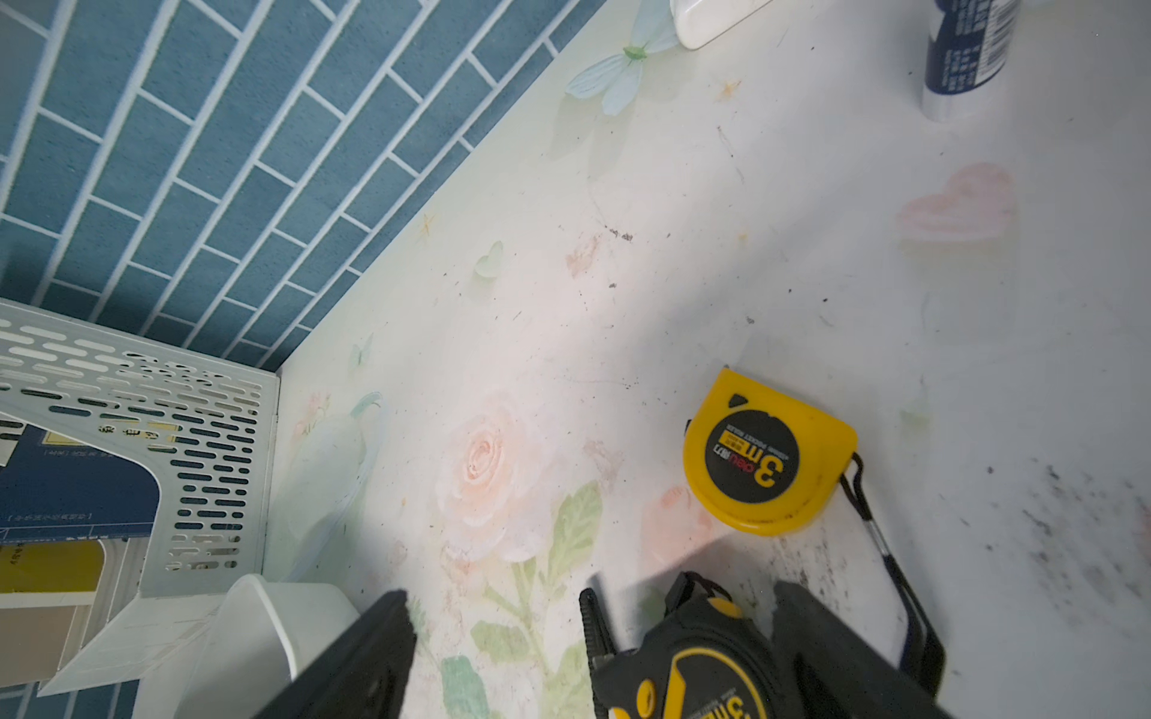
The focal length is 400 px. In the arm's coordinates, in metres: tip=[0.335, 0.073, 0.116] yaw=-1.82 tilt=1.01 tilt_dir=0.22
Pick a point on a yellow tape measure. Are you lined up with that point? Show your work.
Yellow tape measure: pixel (762, 454)
Going straight down, the gripper lands at: (718, 582)
Offset right in the image ≈ 0.027 m
Offset up in the image ≈ 0.044 m
Image right, in the arm's axes = (cos(yaw), sin(yaw)) = (cos(-1.82), sin(-1.82)) = (-0.247, -0.969)
Image up, in the arm's axes = (-sin(yaw), cos(yaw)) = (0.969, -0.247)
Move = offset right × image right + offset up × image up = 0.027 × (-0.247, -0.969) + 0.044 × (0.969, -0.247) = (0.036, -0.037) m
Goal = tip + move = (0.335, 0.073) + (0.036, -0.037) = (0.371, 0.036) m
Distance to move = √(0.036² + (-0.037)²) = 0.052 m
Lined up (within 0.02 m)? 0.052 ≥ 0.02, so no
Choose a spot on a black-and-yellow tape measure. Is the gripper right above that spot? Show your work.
Black-and-yellow tape measure: pixel (690, 671)
Going straight down, the gripper lands at: (718, 582)
Offset right in the image ≈ -0.007 m
Offset up in the image ≈ -0.026 m
Image right, in the arm's axes = (cos(yaw), sin(yaw)) = (cos(-1.82), sin(-1.82)) = (-0.247, -0.969)
Image up, in the arm's axes = (-sin(yaw), cos(yaw)) = (0.969, -0.247)
Move = offset right × image right + offset up × image up = -0.007 × (-0.247, -0.969) + (-0.026) × (0.969, -0.247) = (-0.023, 0.013) m
Goal = tip + move = (0.335, 0.073) + (-0.023, 0.013) = (0.312, 0.086) m
Distance to move = √((-0.023)² + 0.013²) = 0.026 m
Lined up (within 0.02 m)? 0.026 ≥ 0.02, so no
